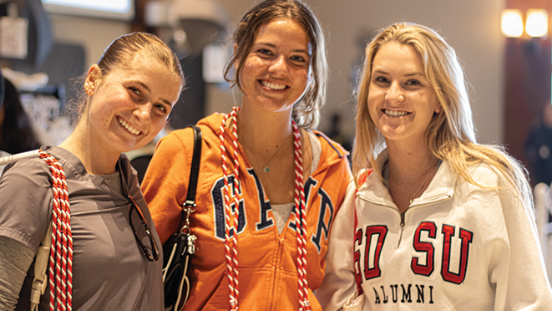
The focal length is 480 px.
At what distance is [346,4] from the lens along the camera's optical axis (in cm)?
733

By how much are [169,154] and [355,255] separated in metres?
0.79

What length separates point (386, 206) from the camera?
1801 mm

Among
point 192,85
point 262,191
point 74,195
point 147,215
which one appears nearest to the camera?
point 74,195

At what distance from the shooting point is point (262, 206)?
5.82 feet

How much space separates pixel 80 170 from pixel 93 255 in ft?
0.76

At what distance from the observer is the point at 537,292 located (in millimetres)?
1534

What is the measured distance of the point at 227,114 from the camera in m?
1.99

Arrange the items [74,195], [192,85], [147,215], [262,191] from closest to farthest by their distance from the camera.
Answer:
[74,195]
[147,215]
[262,191]
[192,85]

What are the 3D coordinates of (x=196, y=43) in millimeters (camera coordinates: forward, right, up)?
(6151, -1015, 1427)

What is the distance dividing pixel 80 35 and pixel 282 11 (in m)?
4.21

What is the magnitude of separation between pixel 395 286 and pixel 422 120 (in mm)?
607

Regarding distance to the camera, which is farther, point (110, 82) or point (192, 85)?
point (192, 85)

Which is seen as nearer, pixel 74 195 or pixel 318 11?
pixel 74 195

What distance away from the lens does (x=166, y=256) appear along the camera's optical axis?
166 centimetres

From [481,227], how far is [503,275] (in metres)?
0.17

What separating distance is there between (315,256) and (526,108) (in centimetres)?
565

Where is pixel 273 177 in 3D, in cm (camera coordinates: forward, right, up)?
(189, -1, -9)

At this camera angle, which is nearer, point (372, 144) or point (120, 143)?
point (120, 143)

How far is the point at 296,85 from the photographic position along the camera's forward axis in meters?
1.83

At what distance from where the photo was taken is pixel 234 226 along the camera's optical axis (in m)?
1.69

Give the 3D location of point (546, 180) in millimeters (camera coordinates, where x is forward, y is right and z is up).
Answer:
(6528, 3698, -337)

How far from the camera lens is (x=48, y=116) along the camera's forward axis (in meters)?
4.32
